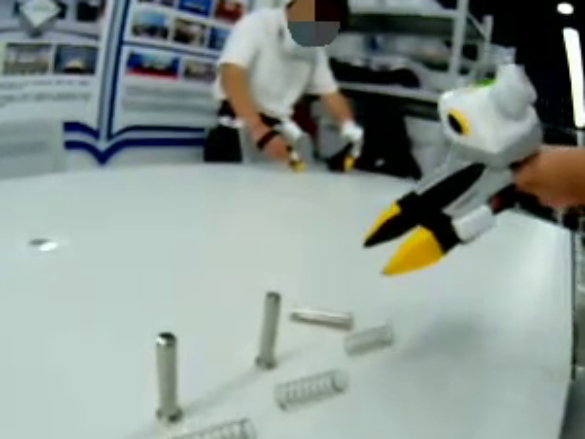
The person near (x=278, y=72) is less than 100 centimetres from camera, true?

No.

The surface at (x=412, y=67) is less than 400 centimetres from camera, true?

Yes.

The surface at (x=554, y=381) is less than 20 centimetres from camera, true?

No.

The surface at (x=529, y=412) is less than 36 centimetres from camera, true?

Yes.

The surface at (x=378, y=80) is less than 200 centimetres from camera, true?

No.

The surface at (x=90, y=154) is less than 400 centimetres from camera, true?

Yes.

